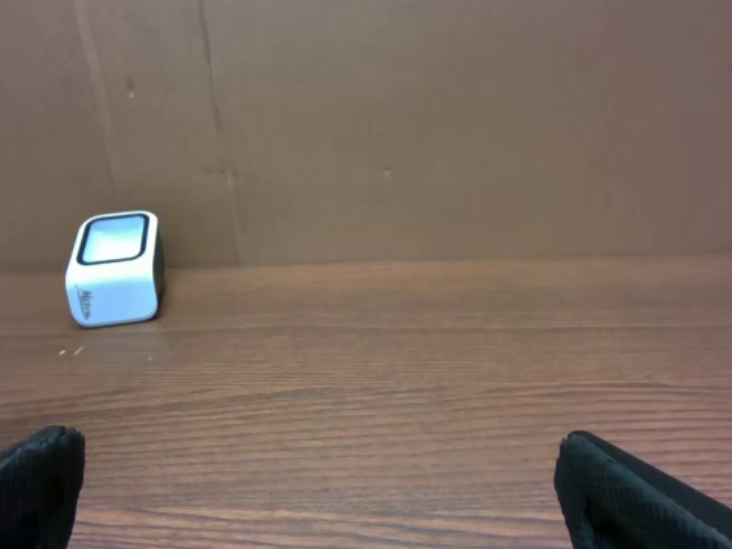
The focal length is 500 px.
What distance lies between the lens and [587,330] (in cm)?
47.9

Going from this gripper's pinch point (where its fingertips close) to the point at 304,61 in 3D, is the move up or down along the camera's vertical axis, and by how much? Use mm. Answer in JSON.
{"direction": "up", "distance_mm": 268}

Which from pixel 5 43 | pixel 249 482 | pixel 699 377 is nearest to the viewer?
pixel 249 482

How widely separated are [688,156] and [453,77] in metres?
0.280

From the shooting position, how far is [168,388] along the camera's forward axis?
0.407m

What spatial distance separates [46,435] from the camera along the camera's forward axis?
0.082 metres

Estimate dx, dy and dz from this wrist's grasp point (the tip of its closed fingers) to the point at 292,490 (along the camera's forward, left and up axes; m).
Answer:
(0.218, 0.039, -0.103)

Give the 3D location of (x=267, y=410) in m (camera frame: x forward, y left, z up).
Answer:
(0.380, 0.077, -0.106)

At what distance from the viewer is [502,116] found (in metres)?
0.563

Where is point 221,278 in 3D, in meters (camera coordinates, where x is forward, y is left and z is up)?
(0.602, 0.180, -0.005)

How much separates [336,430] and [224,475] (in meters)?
0.084

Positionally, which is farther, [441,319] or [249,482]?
[441,319]

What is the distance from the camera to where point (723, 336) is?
18.28 inches

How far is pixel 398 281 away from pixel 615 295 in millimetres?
227

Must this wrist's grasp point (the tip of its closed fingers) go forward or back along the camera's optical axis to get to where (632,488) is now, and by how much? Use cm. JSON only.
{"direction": "back", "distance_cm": 1.8}

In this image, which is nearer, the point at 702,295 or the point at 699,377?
the point at 699,377

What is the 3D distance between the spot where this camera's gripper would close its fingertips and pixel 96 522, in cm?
27.6

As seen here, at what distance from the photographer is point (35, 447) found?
77 mm

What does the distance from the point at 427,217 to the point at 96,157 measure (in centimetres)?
41.4

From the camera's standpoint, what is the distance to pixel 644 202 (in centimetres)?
60.6

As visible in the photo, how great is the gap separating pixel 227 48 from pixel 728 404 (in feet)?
1.831

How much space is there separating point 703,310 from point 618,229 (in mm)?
147

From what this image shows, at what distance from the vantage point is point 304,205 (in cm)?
60.6

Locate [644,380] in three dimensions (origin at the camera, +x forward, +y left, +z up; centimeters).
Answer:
(40.9, -21.8, -8.4)

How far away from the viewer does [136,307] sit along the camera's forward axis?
0.495 metres

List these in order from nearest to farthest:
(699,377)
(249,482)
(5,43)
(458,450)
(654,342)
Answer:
1. (249,482)
2. (458,450)
3. (699,377)
4. (654,342)
5. (5,43)

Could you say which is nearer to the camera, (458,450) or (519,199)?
(458,450)
